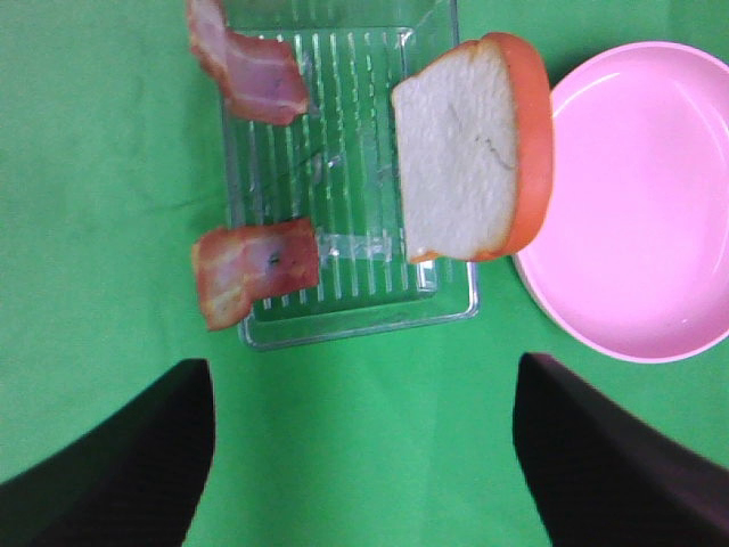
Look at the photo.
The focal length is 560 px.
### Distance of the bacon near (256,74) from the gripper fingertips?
25.8 centimetres

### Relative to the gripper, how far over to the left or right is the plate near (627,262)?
Right by 18.6 centimetres

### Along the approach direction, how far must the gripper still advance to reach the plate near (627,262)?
25.8 centimetres

